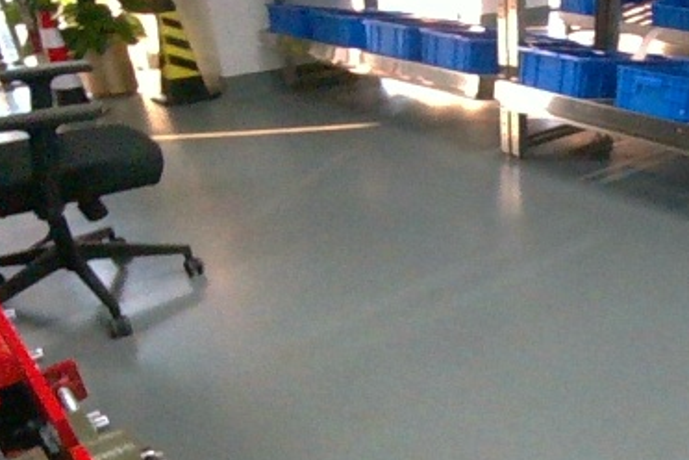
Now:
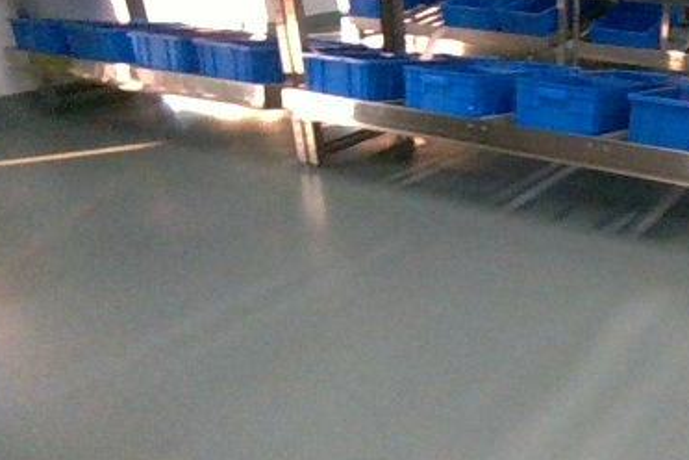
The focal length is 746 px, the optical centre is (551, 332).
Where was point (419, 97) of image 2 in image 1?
[629, 97]
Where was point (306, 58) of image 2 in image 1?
[522, 52]
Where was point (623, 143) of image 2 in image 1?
out of view
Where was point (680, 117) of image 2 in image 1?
out of view
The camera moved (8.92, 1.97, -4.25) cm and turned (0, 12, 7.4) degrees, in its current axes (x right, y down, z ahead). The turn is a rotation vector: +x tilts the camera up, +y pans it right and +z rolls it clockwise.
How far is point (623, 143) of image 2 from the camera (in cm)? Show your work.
Same point in image 1: out of view, so can't triangulate
Estimated depth ≈ 238.9 cm
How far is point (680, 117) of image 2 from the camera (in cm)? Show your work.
Same point in image 1: out of view, so can't triangulate
Estimated depth ≈ 230.2 cm
